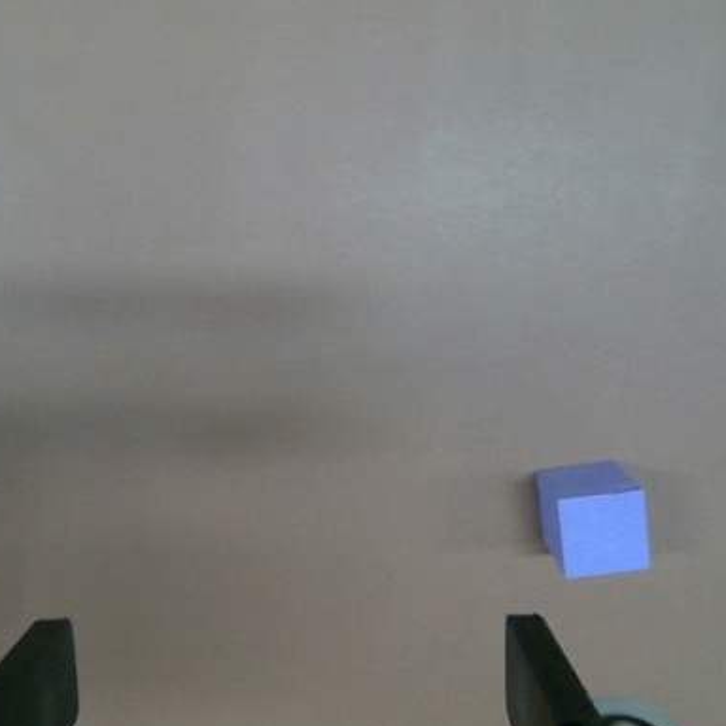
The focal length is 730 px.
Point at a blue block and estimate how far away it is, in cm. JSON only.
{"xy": [590, 503], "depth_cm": 49.5}
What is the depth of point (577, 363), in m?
0.54
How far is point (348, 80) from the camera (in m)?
0.52
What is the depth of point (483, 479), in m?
0.56
